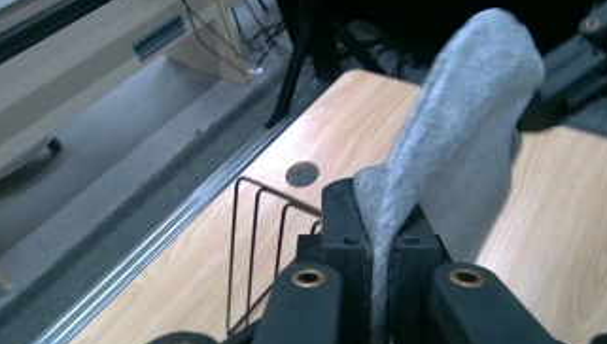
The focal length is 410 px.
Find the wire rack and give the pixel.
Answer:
[252,237]

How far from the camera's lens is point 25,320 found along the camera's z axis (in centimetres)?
122.8

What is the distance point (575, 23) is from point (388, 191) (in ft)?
4.641

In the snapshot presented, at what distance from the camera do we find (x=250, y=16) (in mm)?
2139

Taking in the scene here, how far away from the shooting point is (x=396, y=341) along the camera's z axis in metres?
0.078

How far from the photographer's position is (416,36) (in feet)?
5.245

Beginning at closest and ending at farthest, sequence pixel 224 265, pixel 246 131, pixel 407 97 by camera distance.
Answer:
pixel 224 265, pixel 407 97, pixel 246 131

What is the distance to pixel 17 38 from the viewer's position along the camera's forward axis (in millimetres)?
860

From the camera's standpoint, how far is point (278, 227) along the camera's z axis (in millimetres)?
541

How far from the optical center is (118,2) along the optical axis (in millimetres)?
1322

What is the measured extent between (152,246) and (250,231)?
88.3 centimetres

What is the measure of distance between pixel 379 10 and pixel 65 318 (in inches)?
60.26

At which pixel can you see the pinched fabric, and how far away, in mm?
[381, 246], 83 mm

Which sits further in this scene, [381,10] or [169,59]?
[169,59]

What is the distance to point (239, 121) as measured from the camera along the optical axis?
1.657 meters

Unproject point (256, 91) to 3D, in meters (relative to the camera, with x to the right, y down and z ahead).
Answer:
(-0.198, -0.340, 1.771)

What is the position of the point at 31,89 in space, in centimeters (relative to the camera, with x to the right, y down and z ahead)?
(-78.2, -23.6, 122.2)

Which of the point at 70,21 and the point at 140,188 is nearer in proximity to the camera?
the point at 70,21

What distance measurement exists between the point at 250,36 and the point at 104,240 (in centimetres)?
120.5
